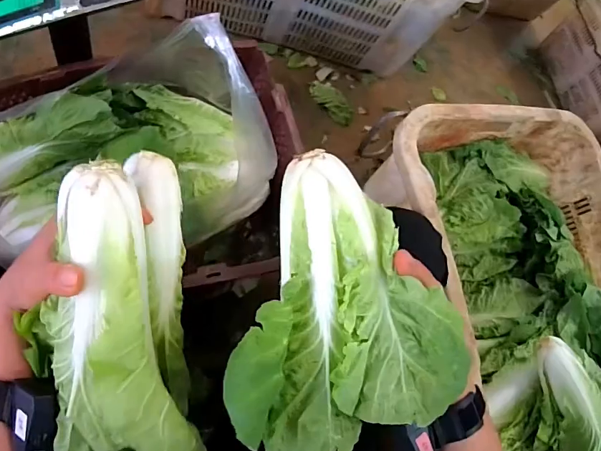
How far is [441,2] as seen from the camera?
28.05 inches

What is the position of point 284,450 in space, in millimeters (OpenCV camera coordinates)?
(-8, 159, 285)

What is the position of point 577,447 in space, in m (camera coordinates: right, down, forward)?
(0.374, 0.269, 0.435)

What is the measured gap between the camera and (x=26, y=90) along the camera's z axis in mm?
525

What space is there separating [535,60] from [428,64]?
1.702 feet

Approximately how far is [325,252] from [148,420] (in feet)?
0.554

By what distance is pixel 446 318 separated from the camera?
32.0 centimetres

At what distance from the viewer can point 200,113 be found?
21.65 inches

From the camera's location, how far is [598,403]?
447 millimetres

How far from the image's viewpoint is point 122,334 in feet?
0.801

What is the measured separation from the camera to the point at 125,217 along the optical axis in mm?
249

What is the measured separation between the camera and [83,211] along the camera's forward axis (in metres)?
0.235

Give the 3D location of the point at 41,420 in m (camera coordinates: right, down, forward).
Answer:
(-0.183, 0.137, 0.252)

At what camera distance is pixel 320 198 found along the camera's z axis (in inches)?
12.17
